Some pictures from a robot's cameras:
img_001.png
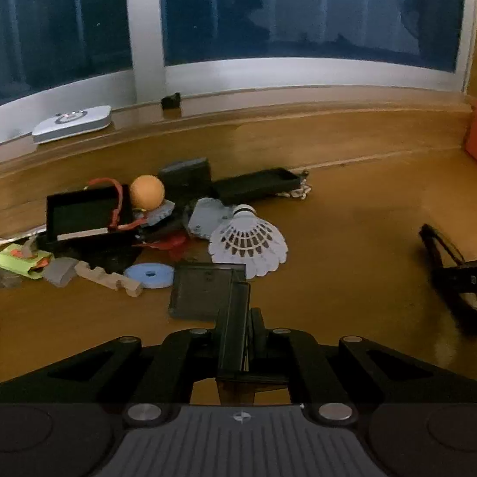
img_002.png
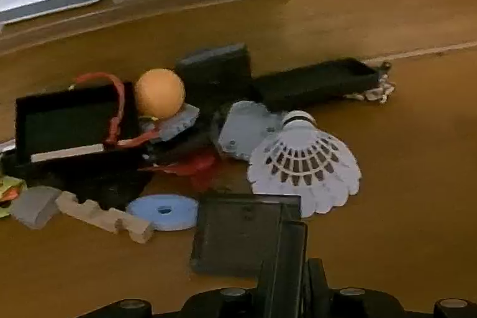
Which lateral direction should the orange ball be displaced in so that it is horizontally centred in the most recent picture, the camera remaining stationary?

Right.

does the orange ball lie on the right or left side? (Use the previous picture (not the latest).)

Left.

